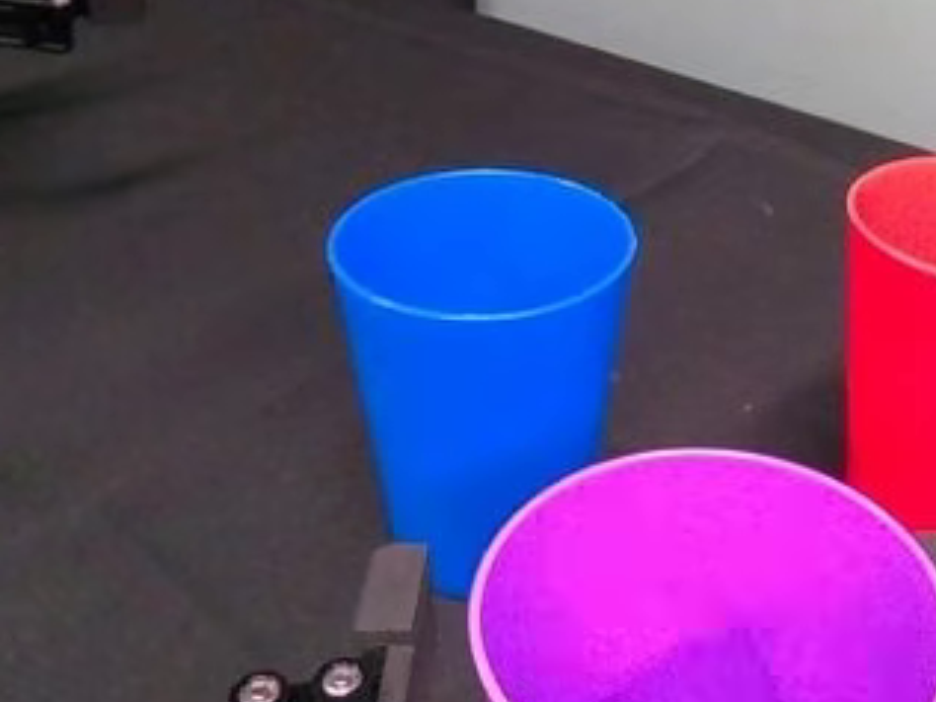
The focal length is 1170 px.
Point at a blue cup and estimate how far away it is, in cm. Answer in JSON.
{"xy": [481, 348], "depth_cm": 21.8}
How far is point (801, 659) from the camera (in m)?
0.180
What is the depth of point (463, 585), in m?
0.261
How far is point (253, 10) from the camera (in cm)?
62.3
